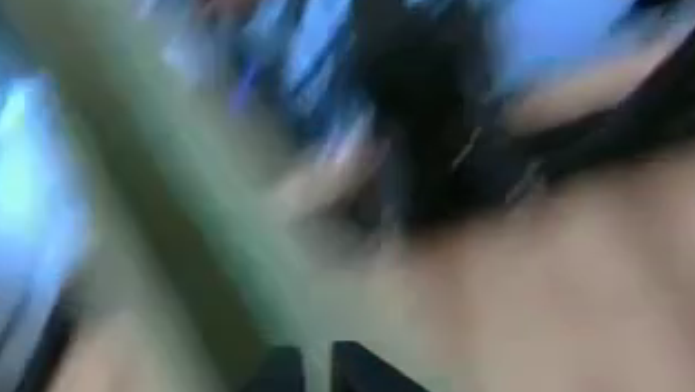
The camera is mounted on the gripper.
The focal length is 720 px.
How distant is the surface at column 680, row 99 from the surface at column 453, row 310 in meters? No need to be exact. 0.22
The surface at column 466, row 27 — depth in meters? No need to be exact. 0.50
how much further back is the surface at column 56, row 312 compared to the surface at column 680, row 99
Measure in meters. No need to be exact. 0.09
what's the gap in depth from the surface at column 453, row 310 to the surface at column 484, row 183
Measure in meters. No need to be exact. 0.07
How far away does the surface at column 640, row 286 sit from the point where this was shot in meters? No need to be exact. 0.44
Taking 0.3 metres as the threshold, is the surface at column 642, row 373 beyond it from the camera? Yep
